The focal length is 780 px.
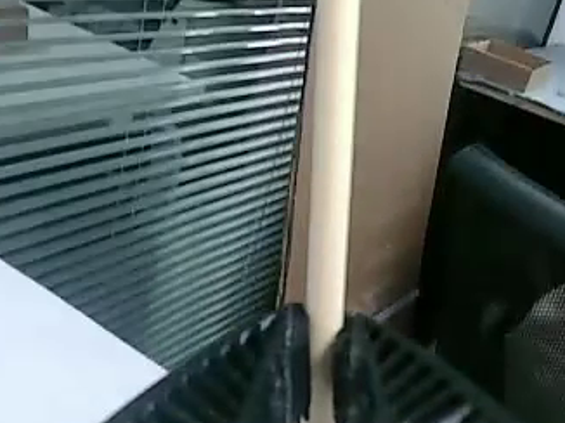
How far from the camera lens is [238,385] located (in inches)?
4.41

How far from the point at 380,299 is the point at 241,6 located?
2.072ft

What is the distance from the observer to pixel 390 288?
1.477 meters

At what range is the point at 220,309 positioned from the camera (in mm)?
1267

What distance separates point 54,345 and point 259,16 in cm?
68.1

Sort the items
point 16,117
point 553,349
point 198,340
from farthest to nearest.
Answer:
1. point 198,340
2. point 16,117
3. point 553,349

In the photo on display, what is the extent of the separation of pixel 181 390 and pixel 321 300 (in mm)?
34

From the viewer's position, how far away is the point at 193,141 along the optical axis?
1102 millimetres

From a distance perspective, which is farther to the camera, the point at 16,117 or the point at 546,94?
the point at 546,94

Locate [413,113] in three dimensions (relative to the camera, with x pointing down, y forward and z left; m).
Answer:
(-0.168, 1.323, -0.224)

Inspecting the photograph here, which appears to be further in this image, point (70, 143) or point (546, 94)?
point (546, 94)

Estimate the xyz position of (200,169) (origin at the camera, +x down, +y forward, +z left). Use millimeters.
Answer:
(-61, 1128, 117)

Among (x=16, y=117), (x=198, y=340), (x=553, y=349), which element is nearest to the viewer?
(x=553, y=349)

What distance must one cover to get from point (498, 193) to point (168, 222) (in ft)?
2.206

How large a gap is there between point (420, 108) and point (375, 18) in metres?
0.234

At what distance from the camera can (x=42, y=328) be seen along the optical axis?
56.9cm

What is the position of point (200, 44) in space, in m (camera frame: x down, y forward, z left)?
(-0.223, 1.054, 0.109)

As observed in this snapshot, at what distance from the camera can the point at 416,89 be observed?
4.268ft

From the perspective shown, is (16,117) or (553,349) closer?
(553,349)

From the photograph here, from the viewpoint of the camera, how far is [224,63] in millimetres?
1091

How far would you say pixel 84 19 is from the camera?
91.7 centimetres

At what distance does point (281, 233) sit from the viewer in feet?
4.341

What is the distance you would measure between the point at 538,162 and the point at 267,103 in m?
0.743
